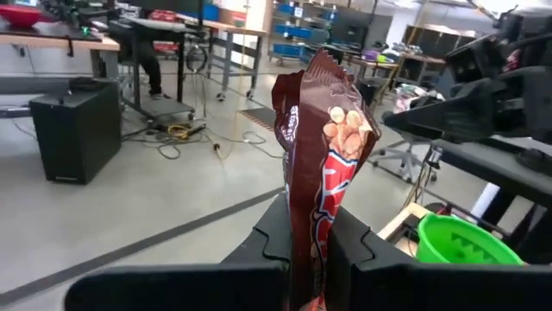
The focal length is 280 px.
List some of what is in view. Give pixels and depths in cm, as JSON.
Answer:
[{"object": "brown-and-red candy packet", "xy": [321, 148], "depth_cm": 7.8}]

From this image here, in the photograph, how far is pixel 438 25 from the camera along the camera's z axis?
4.43 meters

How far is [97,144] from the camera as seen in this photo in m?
1.94

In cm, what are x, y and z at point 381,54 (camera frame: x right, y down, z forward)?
(158.5, -158.9, 427.2)

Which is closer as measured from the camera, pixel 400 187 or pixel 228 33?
pixel 400 187

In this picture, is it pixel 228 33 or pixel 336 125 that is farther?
pixel 228 33

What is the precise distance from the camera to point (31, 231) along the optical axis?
1506 millimetres

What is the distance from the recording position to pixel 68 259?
1.40m

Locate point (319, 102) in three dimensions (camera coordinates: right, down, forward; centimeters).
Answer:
(1.2, -1.6, 8.0)

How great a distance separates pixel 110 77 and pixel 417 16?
178.87 inches

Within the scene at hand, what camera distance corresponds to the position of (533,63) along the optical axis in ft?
1.03

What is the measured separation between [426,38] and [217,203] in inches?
178.69

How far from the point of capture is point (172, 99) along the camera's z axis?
126.25 inches

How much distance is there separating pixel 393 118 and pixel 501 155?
32.15 inches

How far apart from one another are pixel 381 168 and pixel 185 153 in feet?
6.54

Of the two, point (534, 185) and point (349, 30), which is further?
point (349, 30)

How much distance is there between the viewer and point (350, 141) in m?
0.08

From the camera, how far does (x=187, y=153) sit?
2.53 m
